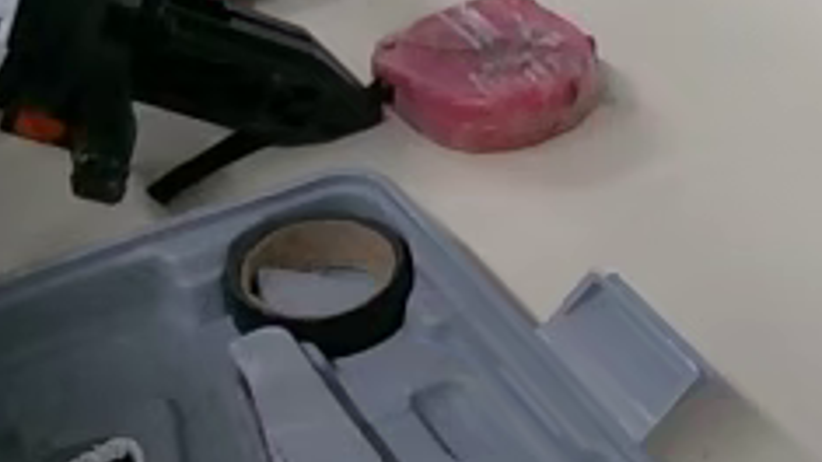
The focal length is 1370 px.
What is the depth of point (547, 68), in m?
0.38
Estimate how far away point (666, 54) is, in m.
0.40
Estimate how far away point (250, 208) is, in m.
0.33
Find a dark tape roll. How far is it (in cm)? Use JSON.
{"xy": [320, 243], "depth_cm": 32.8}
